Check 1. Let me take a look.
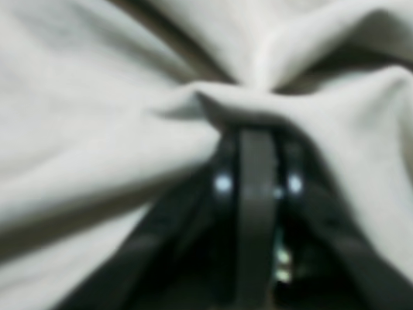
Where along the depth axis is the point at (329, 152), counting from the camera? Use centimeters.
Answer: 10.6 centimeters.
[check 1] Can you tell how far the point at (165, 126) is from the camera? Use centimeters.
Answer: 11.2 centimeters.
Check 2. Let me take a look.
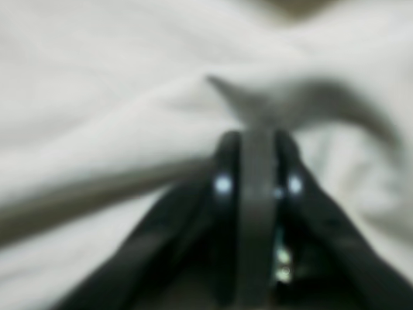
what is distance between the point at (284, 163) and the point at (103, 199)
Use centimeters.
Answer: 4.8 centimeters.
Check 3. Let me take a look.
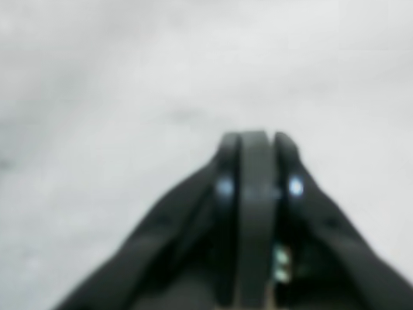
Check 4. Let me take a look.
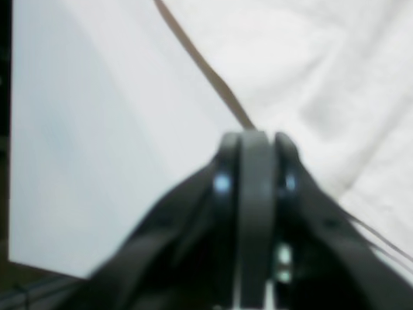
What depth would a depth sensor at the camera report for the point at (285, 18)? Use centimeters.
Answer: 19.6 centimeters.
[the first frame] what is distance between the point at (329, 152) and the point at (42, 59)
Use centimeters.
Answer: 7.9 centimeters.
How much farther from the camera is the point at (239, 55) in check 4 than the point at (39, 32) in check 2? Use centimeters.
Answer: 9.2 centimeters.
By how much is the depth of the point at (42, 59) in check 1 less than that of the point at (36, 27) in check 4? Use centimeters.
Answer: 15.9 centimeters.
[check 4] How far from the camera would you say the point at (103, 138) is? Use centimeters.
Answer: 25.0 centimeters.
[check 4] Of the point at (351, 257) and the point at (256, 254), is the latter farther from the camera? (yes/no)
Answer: Yes.
